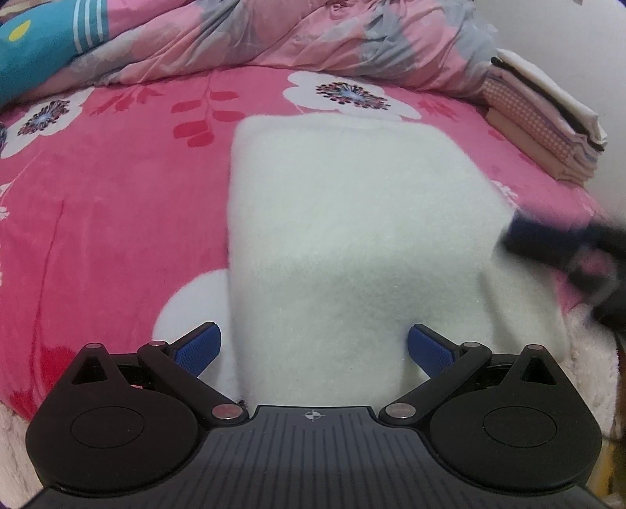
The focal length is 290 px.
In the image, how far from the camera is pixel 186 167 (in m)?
0.256

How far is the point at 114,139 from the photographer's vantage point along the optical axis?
0.280 metres

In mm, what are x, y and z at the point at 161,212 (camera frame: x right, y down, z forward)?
(-123, -37, 213)

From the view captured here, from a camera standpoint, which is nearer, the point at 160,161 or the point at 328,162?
the point at 328,162

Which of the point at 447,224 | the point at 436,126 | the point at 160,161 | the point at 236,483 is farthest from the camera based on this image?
the point at 436,126

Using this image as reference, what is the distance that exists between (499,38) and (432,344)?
92.5cm

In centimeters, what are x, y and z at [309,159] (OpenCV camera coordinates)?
(-0.3, -6.6, 18.9)

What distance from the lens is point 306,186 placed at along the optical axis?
171 mm

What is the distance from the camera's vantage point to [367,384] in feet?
0.396

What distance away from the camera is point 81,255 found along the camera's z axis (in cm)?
17.2

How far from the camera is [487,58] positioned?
1.685ft

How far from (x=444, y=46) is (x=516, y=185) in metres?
0.402

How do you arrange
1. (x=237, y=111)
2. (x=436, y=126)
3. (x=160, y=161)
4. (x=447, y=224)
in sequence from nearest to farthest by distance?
1. (x=447, y=224)
2. (x=160, y=161)
3. (x=237, y=111)
4. (x=436, y=126)

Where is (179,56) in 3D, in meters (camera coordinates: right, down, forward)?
(-0.243, -0.365, 0.398)

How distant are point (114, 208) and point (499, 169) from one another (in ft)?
1.619

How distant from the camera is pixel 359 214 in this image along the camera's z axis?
160 mm

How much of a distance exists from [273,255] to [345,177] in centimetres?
7.6

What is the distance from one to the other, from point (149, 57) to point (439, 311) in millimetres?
610

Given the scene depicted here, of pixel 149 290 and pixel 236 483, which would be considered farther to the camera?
pixel 149 290

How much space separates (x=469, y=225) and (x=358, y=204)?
0.246ft

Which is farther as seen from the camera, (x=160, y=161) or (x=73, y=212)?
(x=160, y=161)

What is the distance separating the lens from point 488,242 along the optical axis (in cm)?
16.4

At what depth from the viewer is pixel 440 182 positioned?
0.194 metres
